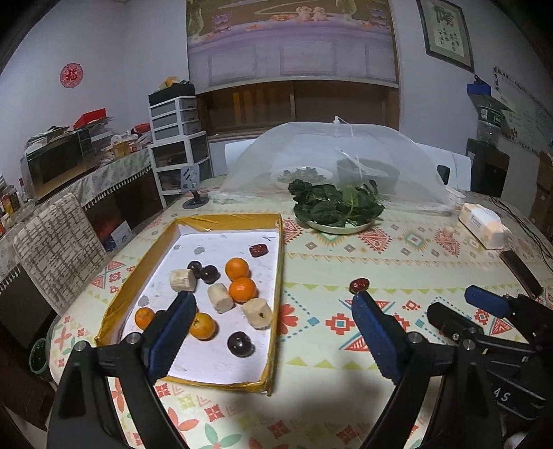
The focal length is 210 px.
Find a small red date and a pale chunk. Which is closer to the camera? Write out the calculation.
Small red date: pixel (359, 284), depth ~ 27.3 cm
Pale chunk: pixel (258, 312), depth ~ 23.0 cm
Depths: 23.0 < 27.3
Closer to the camera: pale chunk
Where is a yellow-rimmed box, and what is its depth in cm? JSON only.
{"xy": [208, 239], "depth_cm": 41.7}
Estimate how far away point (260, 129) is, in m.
1.509
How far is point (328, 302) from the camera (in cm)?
27.2
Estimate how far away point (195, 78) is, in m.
1.236
